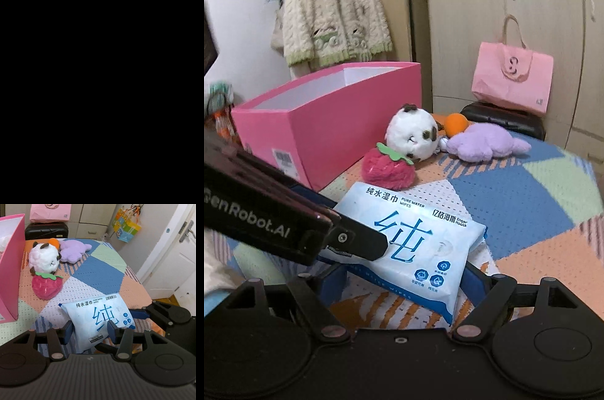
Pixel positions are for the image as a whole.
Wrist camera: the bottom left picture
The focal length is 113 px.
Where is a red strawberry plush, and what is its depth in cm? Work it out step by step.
Location: (46, 287)
Endpoints: (43, 300), (49, 273)
Size in pixels = sqrt((49 - 43)^2 + (300 - 273)^2) = 28 px
True size ≈ 5.2 cm
Distance = focal length * true size / size in pixels = 113 * 5.2 / 28 = 21.0 cm
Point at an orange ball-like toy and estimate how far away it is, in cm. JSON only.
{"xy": [54, 242], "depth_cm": 29.0}
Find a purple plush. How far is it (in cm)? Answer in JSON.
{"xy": [73, 250], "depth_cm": 28.3}
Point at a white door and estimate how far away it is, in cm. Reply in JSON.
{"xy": [179, 256], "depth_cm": 69.9}
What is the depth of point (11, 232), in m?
0.25
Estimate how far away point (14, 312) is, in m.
0.16
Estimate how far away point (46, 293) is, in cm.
19.5
